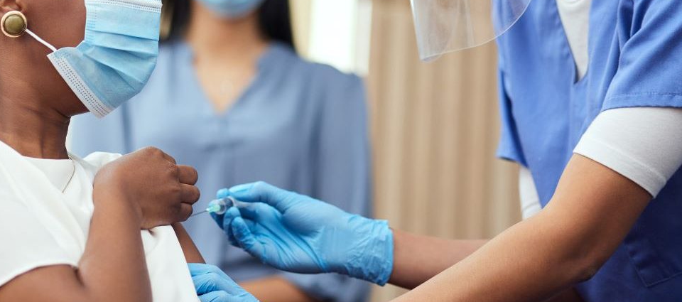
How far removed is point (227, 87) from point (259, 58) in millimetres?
120

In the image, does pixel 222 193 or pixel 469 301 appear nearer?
pixel 469 301

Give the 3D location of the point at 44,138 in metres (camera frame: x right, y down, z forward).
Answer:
(-0.35, -0.01, 1.12)

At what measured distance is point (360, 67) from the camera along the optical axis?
10.7 ft

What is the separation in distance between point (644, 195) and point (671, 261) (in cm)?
22

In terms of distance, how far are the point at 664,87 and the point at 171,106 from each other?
1.27 metres

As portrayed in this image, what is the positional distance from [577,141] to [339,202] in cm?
76

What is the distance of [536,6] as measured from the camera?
1.61 m

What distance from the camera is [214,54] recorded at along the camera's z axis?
2.33 metres

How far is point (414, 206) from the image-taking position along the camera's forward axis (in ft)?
10.8

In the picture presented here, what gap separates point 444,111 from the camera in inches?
132

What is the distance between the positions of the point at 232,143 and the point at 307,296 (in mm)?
385

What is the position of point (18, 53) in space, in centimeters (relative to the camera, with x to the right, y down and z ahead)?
(-37, -11, 110)

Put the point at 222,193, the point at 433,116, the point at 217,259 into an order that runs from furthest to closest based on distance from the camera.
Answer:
the point at 433,116 > the point at 217,259 > the point at 222,193

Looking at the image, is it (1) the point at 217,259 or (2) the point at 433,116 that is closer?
(1) the point at 217,259

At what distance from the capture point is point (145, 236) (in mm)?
1069

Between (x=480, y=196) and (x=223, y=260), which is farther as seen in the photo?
(x=480, y=196)

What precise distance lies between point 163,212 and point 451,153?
2299 millimetres

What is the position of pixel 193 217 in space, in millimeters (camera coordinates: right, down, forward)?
(-325, 146, 2138)

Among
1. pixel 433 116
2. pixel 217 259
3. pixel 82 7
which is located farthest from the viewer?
pixel 433 116

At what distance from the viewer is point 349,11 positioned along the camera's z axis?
10.8 ft

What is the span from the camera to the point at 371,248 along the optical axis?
147 centimetres

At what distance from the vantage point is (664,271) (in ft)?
4.45
